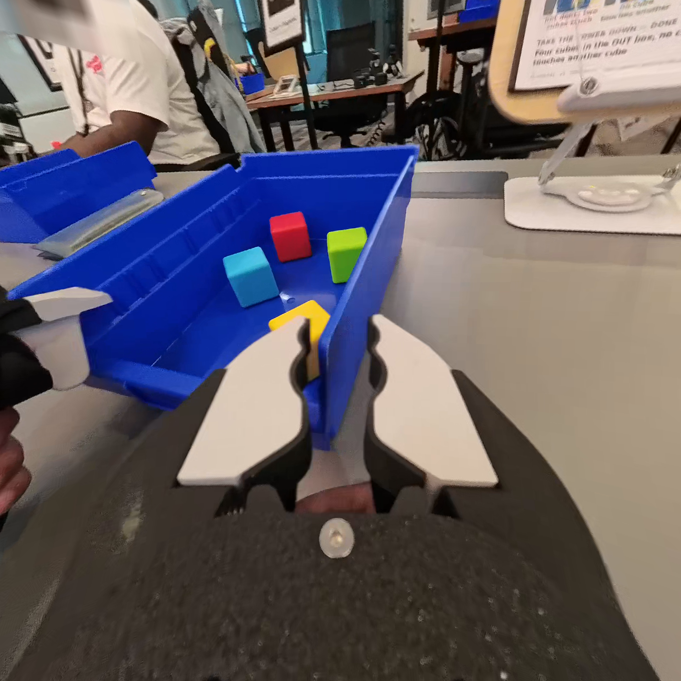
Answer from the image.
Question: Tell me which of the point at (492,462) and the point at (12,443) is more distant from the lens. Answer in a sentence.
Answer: The point at (12,443) is further away.

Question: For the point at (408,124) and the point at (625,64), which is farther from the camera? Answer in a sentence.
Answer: The point at (408,124) sits farther back.

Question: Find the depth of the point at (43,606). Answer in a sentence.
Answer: It's about 14.9 centimetres away.

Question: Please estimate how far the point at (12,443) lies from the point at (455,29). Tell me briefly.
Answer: 230.8 centimetres

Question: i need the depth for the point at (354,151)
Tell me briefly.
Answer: 30.6 centimetres, roughly.

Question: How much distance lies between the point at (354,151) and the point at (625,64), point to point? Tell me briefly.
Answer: ~22.8 centimetres

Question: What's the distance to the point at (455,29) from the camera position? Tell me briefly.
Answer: Around 150.8 centimetres.

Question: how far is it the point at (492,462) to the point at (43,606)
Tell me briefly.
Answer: 23.5 centimetres

